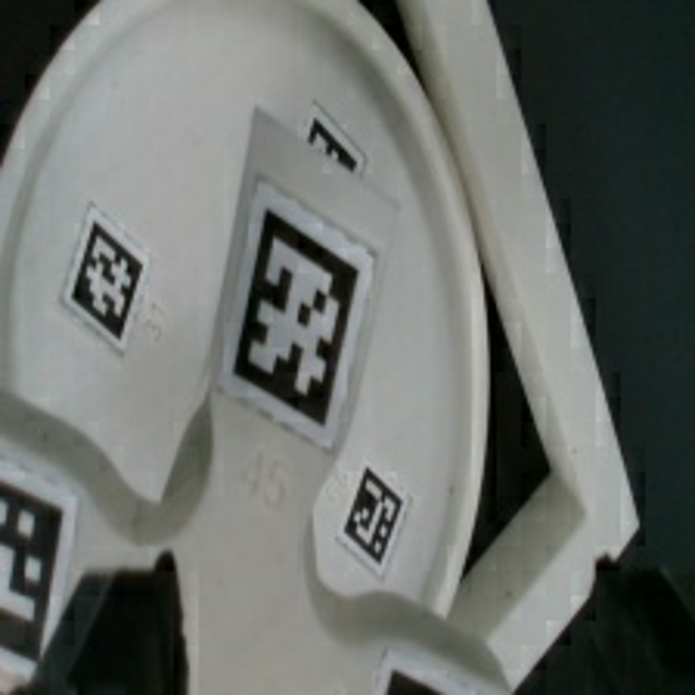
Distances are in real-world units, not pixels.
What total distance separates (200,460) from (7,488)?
0.116 ft

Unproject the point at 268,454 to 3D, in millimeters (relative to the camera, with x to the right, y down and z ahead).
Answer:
(-17, 13, 99)

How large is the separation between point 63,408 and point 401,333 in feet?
0.454

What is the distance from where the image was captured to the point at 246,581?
0.102m

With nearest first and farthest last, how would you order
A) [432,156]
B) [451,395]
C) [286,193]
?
[286,193], [432,156], [451,395]

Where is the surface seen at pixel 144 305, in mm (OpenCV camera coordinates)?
(-83, -8, 196)

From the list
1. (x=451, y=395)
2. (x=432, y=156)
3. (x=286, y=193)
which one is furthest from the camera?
(x=451, y=395)

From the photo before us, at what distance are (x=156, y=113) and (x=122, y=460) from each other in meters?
0.080

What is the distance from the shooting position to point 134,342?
0.197m

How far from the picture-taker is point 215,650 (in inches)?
4.03

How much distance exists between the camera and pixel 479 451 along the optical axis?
0.213 m

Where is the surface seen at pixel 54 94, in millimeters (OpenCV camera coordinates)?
(-106, -49, 174)

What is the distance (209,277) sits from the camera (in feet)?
0.653

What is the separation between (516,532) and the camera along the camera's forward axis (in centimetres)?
23.1

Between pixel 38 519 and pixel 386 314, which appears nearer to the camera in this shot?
pixel 38 519

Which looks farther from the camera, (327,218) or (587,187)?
(587,187)

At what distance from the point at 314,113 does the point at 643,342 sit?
0.170m

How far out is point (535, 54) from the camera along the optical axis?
0.699 ft

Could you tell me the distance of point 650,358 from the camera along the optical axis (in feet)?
0.786

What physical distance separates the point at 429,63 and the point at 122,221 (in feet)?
0.406

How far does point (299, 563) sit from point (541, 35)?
6.91 inches

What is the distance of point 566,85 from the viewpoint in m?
0.217
